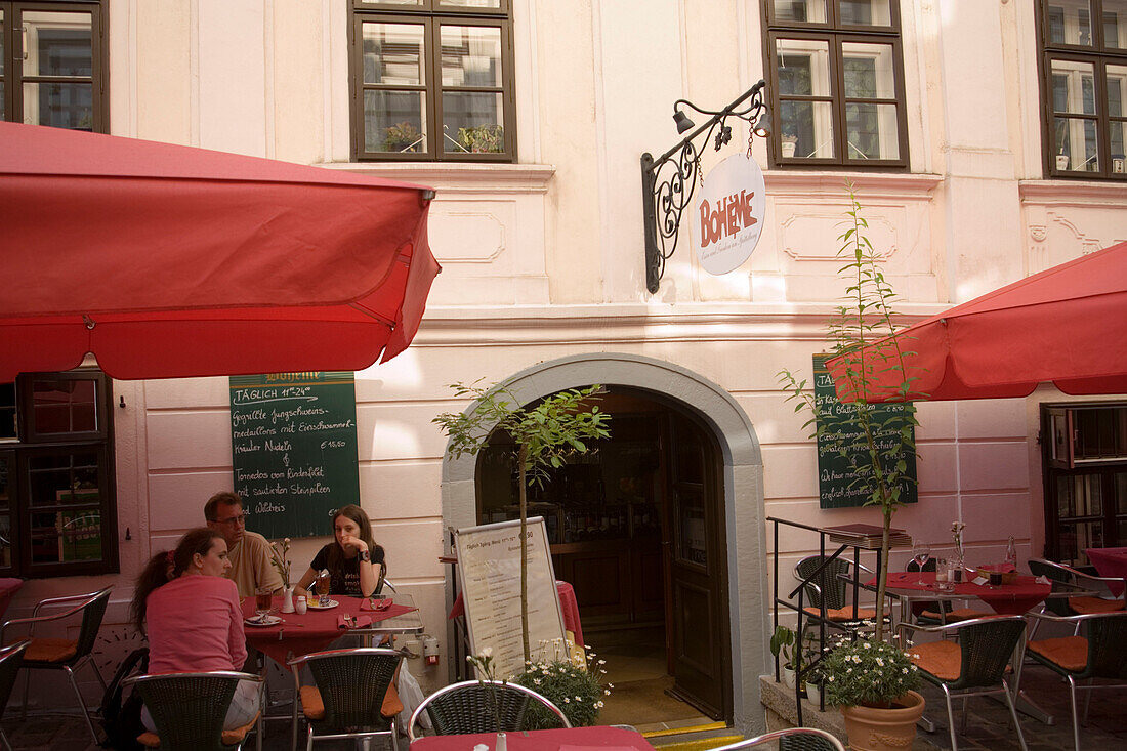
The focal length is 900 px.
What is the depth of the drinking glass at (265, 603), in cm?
536.7
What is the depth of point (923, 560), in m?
6.77
